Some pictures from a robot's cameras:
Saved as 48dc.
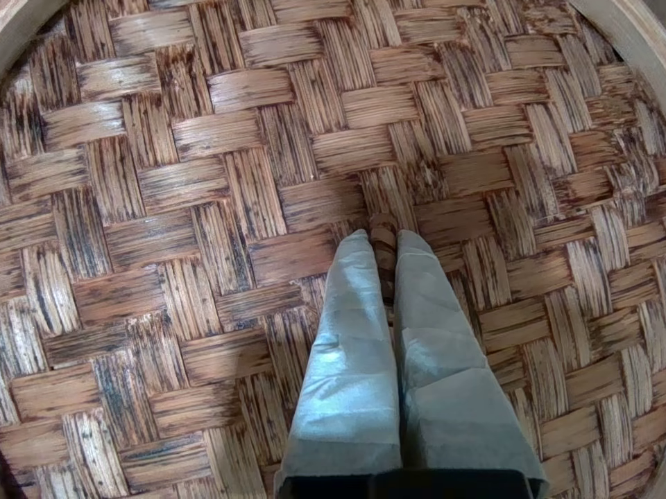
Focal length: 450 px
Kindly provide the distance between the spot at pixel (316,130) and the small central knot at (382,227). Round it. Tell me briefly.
About 4 centimetres, straight-line.

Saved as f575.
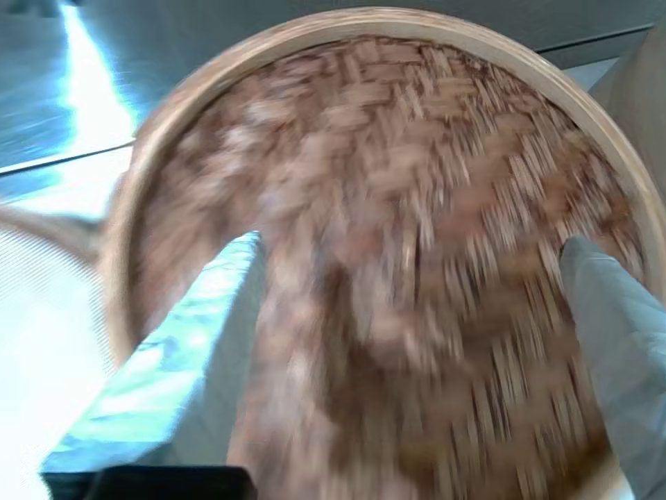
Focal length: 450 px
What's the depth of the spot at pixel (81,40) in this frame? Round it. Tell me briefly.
Approximately 40 centimetres.

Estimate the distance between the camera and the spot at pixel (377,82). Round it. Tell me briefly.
Looks like 24 centimetres.

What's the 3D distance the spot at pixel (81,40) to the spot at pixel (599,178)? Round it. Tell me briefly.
Just about 42 centimetres.

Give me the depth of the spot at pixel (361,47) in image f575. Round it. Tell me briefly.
About 25 centimetres.

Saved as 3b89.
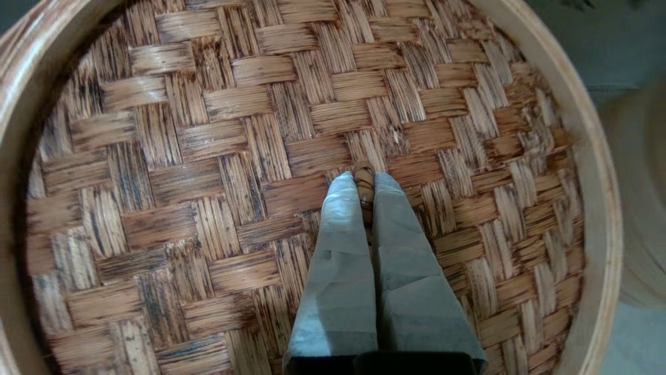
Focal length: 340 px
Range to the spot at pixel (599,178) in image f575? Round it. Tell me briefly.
Maybe 23 centimetres.

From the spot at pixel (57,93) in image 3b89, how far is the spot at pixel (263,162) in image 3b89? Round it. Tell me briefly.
roughly 9 centimetres

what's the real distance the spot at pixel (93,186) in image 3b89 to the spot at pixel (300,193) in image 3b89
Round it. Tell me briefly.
It's about 9 centimetres.

